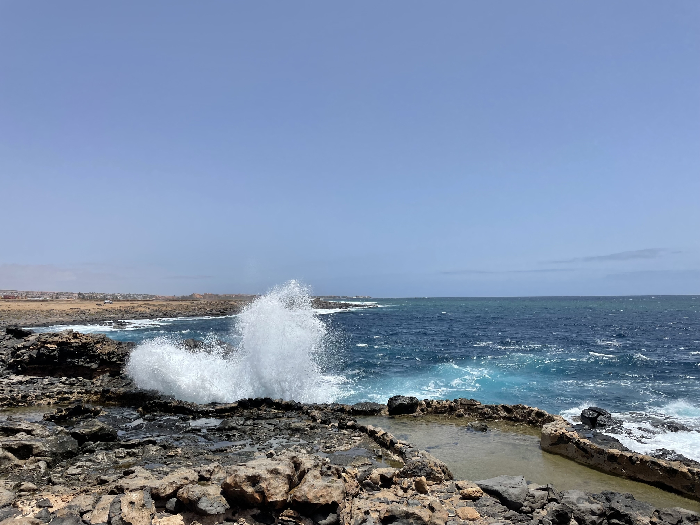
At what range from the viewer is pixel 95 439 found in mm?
10477

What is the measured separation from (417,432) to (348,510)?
274 inches

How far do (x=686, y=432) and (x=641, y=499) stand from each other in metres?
6.56

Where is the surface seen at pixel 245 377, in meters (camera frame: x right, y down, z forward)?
(-5.37, 5.92, 19.23)

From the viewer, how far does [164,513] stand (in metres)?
5.84

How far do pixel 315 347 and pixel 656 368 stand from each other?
2188 centimetres

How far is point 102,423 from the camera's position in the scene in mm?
10961

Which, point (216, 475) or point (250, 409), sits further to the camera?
point (250, 409)

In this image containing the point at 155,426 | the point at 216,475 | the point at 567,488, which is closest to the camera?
the point at 216,475

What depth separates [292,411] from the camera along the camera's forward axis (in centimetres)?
1496

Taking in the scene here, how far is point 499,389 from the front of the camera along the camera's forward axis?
19.8m

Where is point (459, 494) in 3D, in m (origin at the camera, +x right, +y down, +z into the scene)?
(2.06, 4.37, 7.06)

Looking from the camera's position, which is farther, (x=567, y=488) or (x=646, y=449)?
(x=646, y=449)

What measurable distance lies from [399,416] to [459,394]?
565 centimetres

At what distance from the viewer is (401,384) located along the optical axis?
818 inches

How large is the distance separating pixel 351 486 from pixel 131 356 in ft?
56.4

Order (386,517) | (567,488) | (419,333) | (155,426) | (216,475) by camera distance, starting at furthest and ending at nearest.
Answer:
(419,333) > (155,426) > (567,488) > (216,475) > (386,517)

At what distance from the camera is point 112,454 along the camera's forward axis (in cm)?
955

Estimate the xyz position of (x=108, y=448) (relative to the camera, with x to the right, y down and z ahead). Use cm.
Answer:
(-647, 499, 1007)

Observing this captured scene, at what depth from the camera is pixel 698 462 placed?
1035 centimetres

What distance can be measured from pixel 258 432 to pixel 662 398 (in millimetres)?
18193

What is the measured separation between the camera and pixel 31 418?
13.4 m

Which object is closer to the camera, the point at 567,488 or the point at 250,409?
the point at 567,488
